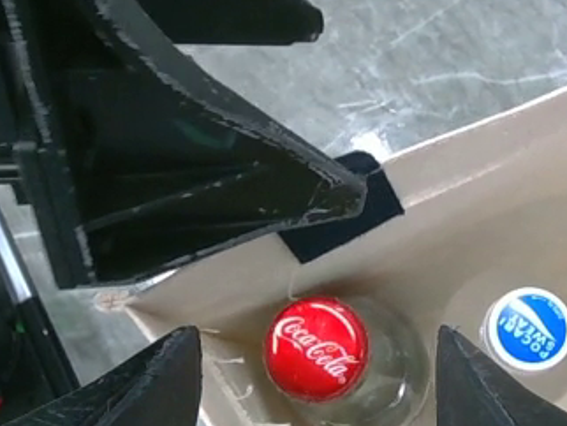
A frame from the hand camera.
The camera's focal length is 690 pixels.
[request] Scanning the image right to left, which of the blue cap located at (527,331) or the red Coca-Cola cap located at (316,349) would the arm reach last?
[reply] the red Coca-Cola cap
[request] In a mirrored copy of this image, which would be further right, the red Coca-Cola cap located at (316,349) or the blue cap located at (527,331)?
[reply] the red Coca-Cola cap
